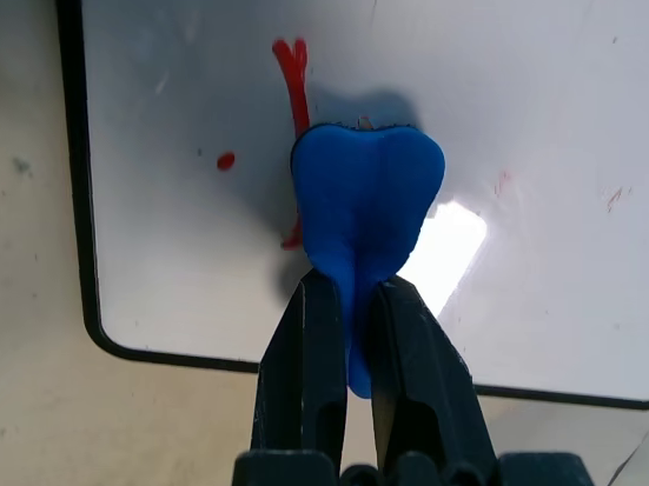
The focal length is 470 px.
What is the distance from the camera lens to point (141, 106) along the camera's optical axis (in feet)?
0.36

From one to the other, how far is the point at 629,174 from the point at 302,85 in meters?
0.09

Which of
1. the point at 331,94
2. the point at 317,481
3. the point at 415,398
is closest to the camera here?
the point at 317,481

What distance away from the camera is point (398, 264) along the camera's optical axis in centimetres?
11.0

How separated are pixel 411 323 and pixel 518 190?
56 mm

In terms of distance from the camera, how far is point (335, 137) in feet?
0.33

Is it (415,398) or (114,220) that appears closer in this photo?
(415,398)

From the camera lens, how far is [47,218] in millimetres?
111

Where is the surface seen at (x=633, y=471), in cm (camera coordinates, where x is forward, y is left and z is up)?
(58.8, -39.2, -29.1)

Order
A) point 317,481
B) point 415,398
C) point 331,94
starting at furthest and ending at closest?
1. point 331,94
2. point 415,398
3. point 317,481

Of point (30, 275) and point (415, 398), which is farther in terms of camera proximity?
point (30, 275)

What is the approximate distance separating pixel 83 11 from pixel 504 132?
0.336 ft

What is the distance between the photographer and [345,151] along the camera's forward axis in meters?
0.10

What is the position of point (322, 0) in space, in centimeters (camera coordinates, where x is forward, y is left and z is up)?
(10.2, 0.1, 5.3)

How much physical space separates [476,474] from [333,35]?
0.300 feet

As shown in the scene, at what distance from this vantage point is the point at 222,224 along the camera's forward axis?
12.5 centimetres

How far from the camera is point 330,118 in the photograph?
115 mm

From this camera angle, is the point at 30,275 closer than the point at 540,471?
No

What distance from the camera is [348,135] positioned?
0.10 m

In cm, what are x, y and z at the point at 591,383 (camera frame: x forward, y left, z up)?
(16.7, -9.6, -5.1)

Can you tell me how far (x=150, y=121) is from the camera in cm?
11.1

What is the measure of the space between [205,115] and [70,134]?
0.03 m
